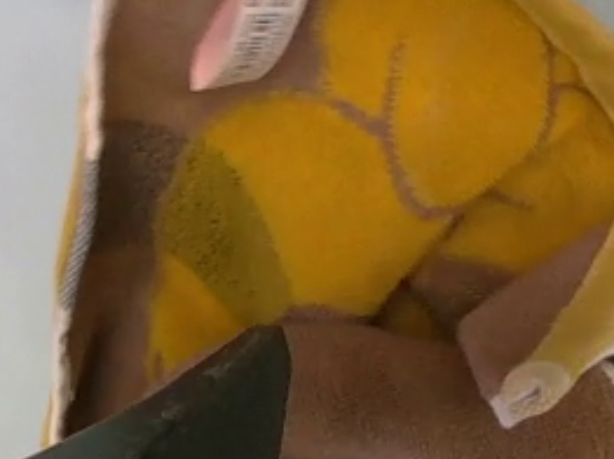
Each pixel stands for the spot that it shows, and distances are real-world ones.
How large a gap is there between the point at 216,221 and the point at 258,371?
152 millimetres

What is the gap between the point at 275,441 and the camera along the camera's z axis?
148 millimetres

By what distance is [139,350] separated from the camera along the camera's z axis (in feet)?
1.015

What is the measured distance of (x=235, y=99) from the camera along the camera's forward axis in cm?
25.2

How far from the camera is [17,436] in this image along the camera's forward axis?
0.335 m

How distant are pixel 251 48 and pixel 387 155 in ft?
0.135

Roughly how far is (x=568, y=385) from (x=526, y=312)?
0.093 ft

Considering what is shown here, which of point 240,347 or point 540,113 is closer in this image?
point 240,347

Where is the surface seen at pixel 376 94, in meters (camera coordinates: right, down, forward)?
(0.017, -0.033, 0.224)

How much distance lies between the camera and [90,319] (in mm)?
305

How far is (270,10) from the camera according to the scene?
215 millimetres

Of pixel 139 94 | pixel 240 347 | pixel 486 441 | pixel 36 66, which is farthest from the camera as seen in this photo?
pixel 36 66

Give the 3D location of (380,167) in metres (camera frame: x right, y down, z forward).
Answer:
(0.019, -0.016, 0.230)

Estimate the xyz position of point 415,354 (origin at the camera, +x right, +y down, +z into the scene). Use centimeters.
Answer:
(2.7, 3.0, 22.6)

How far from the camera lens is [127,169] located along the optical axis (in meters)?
0.279

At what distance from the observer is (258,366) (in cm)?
13.5

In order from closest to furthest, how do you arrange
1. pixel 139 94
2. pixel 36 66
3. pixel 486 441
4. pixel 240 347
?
pixel 240 347 → pixel 486 441 → pixel 139 94 → pixel 36 66

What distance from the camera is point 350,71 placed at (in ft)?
0.738

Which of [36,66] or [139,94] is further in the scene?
[36,66]

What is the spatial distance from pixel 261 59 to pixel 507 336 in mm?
89

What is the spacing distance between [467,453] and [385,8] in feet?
0.344

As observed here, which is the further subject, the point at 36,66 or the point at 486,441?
the point at 36,66
